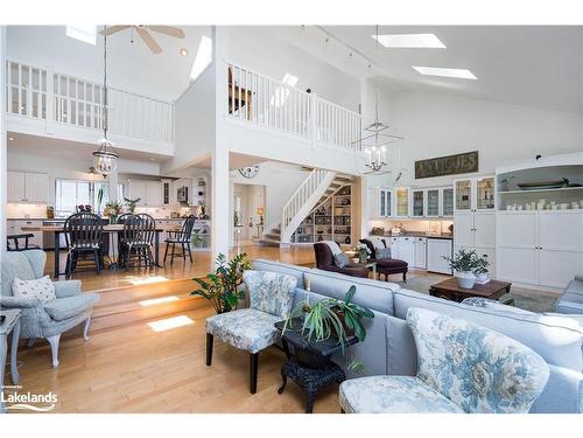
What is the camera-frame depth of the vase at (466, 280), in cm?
332.2
